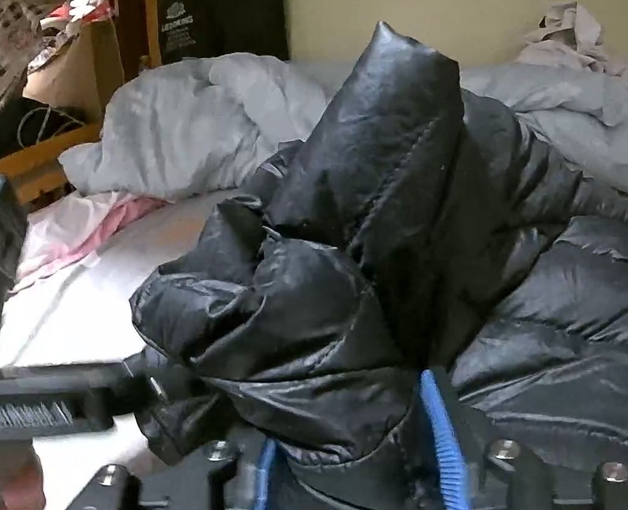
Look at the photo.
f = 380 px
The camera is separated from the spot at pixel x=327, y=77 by 80.4 centimetres.
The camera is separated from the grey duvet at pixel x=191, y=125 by 78.9 centimetres.
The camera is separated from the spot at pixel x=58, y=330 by 40.2 centimetres.
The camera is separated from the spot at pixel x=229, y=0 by 97.1 centimetres.
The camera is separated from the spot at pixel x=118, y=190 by 75.5 centimetres.
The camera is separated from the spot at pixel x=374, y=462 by 9.2 centimetres.
